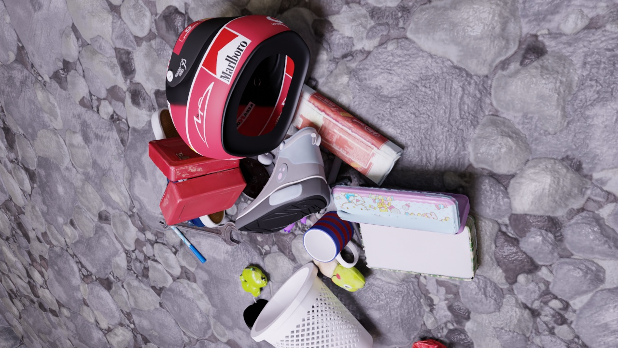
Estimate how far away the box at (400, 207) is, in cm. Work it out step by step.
Opposite edges: (333, 200), (468, 216)
True size ~ 22.7 cm
Size in the image = sqrt((468 - 333)**2 + (216 - 200)**2) = 136 px
Focal length ~ 440 px
Distance from the camera = focal length * true size / size in the image = 440 * 22.7 / 136 = 73.4 cm
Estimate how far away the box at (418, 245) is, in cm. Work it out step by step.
Opposite edges: (364, 255), (477, 248)
True size ~ 20.4 cm
Size in the image = sqrt((477 - 364)**2 + (255 - 248)**2) = 113 px
Distance from the camera = focal length * true size / size in the image = 440 * 20.4 / 113 = 79.4 cm
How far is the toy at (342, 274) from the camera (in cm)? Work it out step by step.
Opposite edges: (314, 260), (364, 286)
True size ~ 11.5 cm
Size in the image = sqrt((364 - 314)**2 + (286 - 260)**2) = 56 px
Distance from the camera = focal length * true size / size in the image = 440 * 11.5 / 56 = 90.4 cm
